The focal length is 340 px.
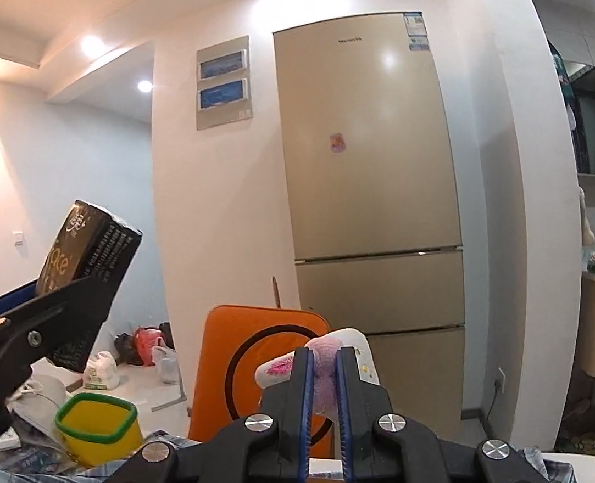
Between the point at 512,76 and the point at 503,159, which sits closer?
the point at 512,76

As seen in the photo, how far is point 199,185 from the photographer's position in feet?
5.656

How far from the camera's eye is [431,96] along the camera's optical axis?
93.2 cm

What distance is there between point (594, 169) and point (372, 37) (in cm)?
129.7

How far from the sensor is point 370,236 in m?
1.004

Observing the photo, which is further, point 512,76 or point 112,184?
point 112,184

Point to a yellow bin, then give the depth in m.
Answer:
[98, 425], 0.437 m

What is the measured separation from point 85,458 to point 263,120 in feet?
5.128

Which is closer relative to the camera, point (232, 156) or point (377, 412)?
point (377, 412)

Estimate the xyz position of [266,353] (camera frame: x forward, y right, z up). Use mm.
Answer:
(662, -65, -227)

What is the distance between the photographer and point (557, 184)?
897 mm

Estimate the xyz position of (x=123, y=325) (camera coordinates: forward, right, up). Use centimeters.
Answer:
(297.3, -175.2, -79.4)

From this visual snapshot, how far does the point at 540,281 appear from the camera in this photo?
932mm

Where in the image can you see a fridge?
(367,173)

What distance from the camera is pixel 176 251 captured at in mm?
1786

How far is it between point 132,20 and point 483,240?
2.435 meters

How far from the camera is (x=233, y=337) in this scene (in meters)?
0.715

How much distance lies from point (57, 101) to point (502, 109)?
10.693ft

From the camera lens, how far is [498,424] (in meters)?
1.137
